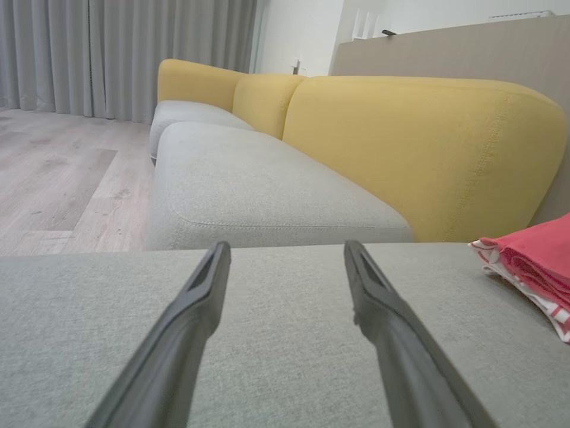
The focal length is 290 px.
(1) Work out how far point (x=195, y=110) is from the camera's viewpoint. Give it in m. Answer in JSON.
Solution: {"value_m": 1.888}
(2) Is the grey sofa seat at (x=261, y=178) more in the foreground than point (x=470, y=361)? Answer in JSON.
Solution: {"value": false}
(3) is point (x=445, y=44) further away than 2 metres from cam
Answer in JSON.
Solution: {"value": false}
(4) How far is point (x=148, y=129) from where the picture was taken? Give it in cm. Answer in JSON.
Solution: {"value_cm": 283.4}
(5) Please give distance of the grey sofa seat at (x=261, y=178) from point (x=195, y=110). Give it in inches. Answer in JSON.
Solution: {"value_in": 57.8}
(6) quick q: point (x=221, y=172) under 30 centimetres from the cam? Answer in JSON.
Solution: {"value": false}
